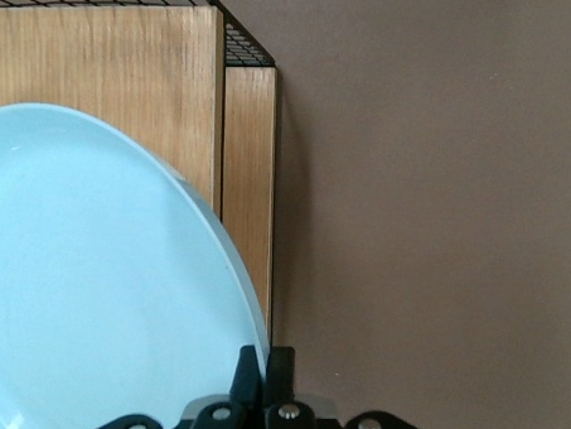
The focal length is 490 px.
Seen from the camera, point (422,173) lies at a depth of 35.7 cm.
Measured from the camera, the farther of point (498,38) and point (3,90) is point (498,38).
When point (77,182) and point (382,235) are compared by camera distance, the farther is point (382,235).
